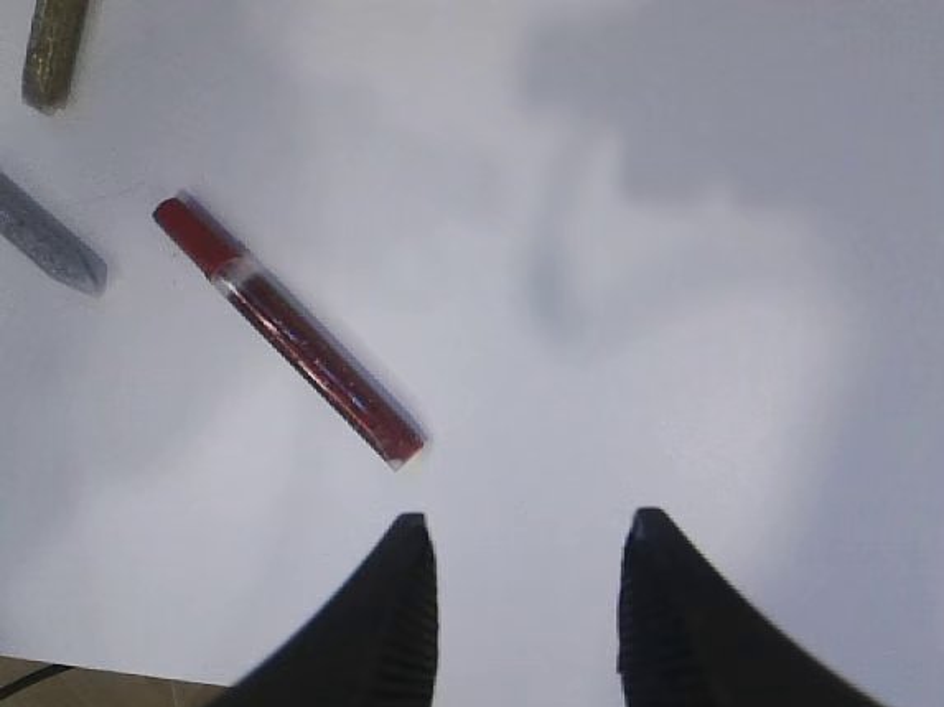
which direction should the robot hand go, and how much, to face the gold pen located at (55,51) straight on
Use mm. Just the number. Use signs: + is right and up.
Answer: [-168, +54]
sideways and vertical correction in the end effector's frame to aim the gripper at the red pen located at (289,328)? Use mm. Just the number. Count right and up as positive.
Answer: [-82, -37]
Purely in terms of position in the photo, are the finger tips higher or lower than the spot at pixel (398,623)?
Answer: higher
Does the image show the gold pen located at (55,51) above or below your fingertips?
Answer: above
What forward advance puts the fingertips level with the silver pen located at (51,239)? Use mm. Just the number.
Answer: 220
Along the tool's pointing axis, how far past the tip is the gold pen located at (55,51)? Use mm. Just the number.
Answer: 226
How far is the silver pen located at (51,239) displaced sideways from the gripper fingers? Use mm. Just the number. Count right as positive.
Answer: -182
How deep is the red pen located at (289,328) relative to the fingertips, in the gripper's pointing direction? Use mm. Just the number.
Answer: 177
